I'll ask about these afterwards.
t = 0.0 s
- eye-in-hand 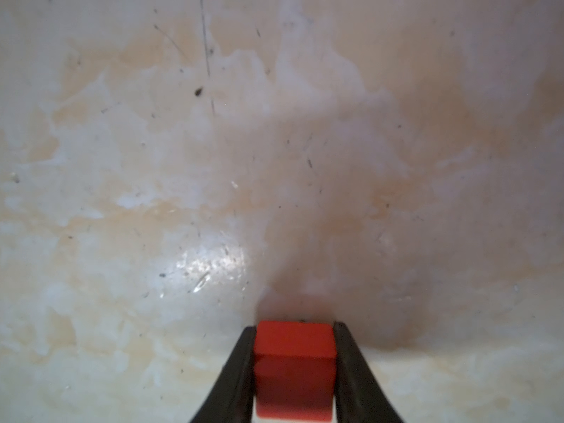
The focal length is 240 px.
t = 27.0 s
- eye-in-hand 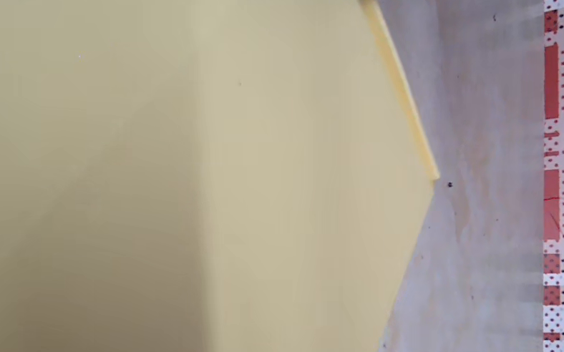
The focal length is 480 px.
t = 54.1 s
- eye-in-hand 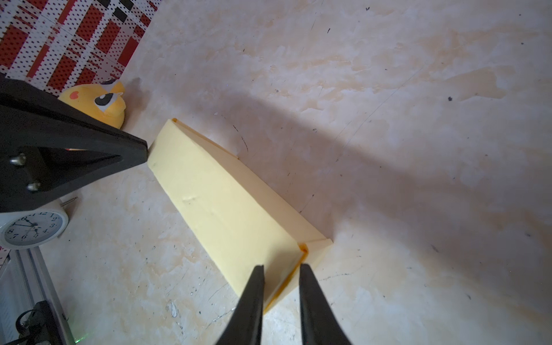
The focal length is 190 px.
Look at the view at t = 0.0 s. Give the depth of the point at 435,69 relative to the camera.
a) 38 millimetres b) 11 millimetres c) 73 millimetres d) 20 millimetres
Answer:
c
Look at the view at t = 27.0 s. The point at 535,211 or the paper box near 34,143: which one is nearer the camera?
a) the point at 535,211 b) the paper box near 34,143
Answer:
b
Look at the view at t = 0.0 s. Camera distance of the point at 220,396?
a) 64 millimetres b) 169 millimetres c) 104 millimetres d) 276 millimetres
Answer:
a
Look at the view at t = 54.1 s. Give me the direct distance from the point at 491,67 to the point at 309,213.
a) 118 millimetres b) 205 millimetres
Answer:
b
